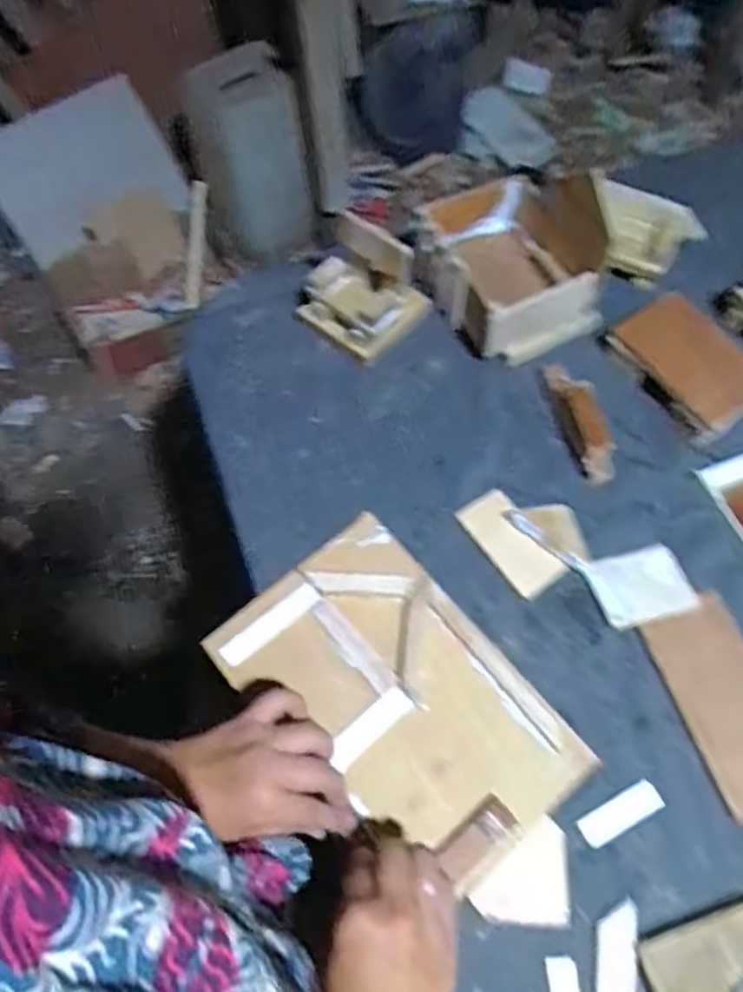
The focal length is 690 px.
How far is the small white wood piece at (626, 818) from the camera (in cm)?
47.8
